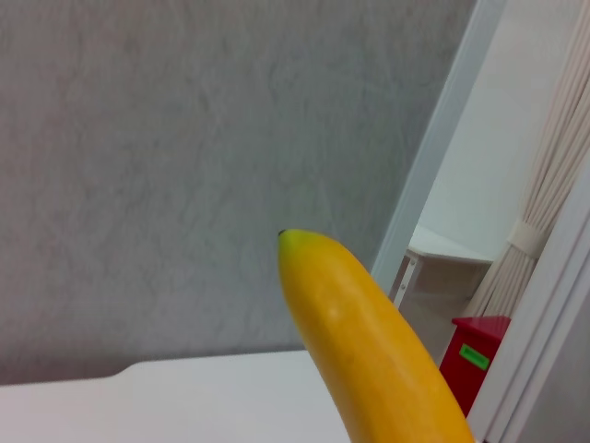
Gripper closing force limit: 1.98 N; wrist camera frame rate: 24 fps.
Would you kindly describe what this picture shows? A yellow banana with a greenish tip is seen up close in front of a white surface and a grey panel, with a gathered cream curtain and a red object with a green patch off to the right.
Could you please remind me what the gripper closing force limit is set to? 1.98 N
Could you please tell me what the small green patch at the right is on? A red object
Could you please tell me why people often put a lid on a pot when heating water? A lid keeps the heat in, so the water boils faster and uses less energy.
Please determine how far apart the red box at pixel 479,354 and the surface at 76,161 are. Answer in inches. 51.2 inches
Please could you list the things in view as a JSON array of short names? ["banana", "white surface", "grey panel", "cream curtain", "red object with green patch"]
How much is the distance from the surface at 259,378 to the surface at 56,393? Answer in inches. 9.6 inches
